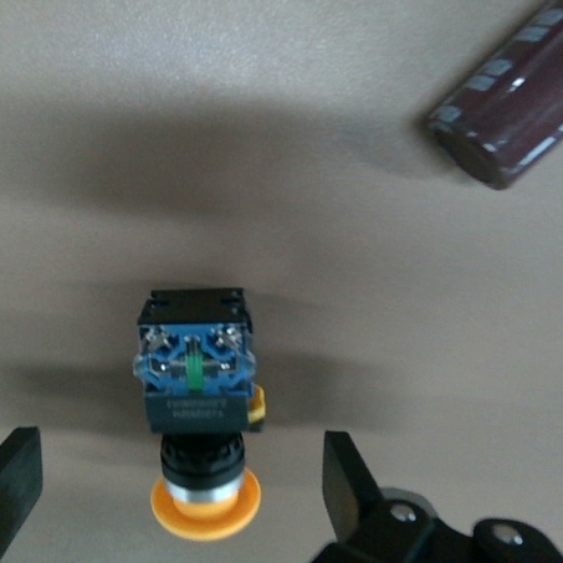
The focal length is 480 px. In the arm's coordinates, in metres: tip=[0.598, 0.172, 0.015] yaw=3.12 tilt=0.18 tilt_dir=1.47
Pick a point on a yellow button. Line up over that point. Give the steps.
Yellow button: at (194, 419)
Where the gripper would land: (186, 441)
Error right in the image ~ 0.004 m
Error up in the image ~ 0.015 m
Image right, in the arm's axes = (cos(yaw), sin(yaw)) = (cos(3.12), sin(3.12)) = (-1.000, 0.022)
Image up, in the arm's axes = (-sin(yaw), cos(yaw)) = (-0.022, -1.000)
Move = error right * image right + error up * image up = 0.004 * (-1.000, 0.022) + 0.015 * (-0.022, -1.000) = (-0.004, -0.015) m
New position = tip + move = (0.598, 0.172) + (-0.004, -0.015) = (0.594, 0.157) m
Distance to move = sqrt((-0.004)**2 + (-0.015)**2) = 0.016 m
Already lined up (within 0.02 m)? 0.016 < 0.02, so yes
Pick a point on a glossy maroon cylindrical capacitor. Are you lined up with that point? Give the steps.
Glossy maroon cylindrical capacitor: at (526, 97)
Where the gripper would land: (186, 441)
Error right in the image ~ 0.092 m
Error up in the image ~ 0.110 m
Image right, in the arm's axes = (cos(yaw), sin(yaw)) = (cos(3.12), sin(3.12)) = (-1.000, 0.022)
Image up, in the arm's axes = (-sin(yaw), cos(yaw)) = (-0.022, -1.000)
Move = error right * image right + error up * image up = 0.092 * (-1.000, 0.022) + 0.110 * (-0.022, -1.000) = (-0.094, -0.108) m
New position = tip + move = (0.598, 0.172) + (-0.094, -0.108) = (0.504, 0.064) m
Distance to move = sqrt((-0.094)**2 + (-0.108)**2) = 0.143 m
Lined up (within 0.02 m)? 0.143 >= 0.02, so no
